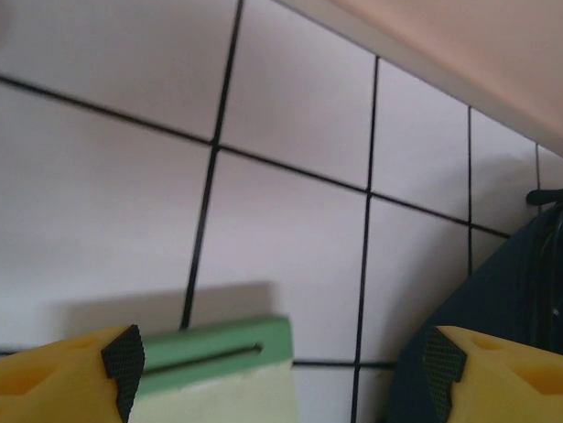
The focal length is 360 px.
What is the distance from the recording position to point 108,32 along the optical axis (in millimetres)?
160

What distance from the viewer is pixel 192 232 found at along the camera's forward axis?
16.6cm

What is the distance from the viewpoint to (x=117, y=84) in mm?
159

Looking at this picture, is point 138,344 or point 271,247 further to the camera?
point 271,247

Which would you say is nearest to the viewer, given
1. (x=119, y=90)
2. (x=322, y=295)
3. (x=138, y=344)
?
(x=138, y=344)

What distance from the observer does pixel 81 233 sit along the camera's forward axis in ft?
0.47

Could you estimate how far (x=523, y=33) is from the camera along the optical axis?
0.835 feet

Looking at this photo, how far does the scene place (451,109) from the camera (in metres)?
0.28

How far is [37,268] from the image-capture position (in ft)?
0.44

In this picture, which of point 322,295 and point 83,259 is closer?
point 83,259

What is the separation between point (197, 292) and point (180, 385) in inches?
1.55

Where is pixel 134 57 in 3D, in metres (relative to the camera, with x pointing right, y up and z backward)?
(-0.068, 0.071, -0.165)

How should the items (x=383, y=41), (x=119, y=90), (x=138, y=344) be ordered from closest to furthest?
(x=138, y=344) → (x=119, y=90) → (x=383, y=41)

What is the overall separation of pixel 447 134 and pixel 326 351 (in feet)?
0.60

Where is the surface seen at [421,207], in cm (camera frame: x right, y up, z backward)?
(9.5, 0.3, -24.5)

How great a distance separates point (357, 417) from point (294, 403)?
55 mm

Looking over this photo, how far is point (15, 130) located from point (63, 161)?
0.78 inches

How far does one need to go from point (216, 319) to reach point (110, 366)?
9.0 centimetres

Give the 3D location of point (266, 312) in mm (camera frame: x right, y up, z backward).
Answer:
(-7, -50, -178)

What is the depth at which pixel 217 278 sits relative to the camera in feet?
0.55

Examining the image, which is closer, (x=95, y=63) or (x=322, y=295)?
(x=95, y=63)

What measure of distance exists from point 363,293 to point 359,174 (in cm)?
7.1

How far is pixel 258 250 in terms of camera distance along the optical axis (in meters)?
0.18
